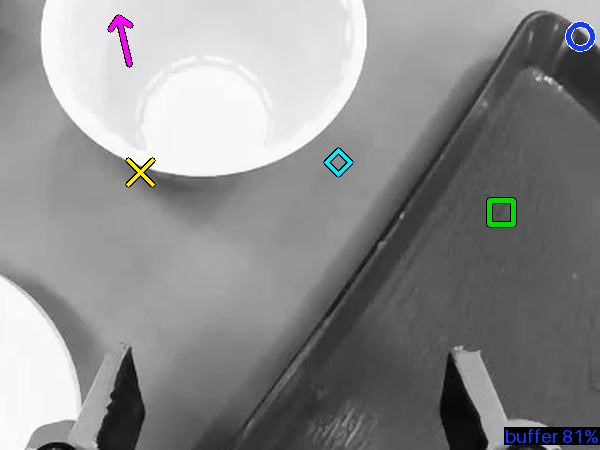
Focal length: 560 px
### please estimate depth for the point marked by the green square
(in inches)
approximately 10.5 inches

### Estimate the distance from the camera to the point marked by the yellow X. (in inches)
approximately 9.7 inches

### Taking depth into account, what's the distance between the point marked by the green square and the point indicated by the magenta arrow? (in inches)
approximately 7.8 inches

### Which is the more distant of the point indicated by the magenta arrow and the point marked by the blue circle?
the point marked by the blue circle

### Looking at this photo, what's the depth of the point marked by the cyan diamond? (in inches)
approximately 10.3 inches

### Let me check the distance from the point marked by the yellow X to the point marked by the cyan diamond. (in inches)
approximately 3.6 inches

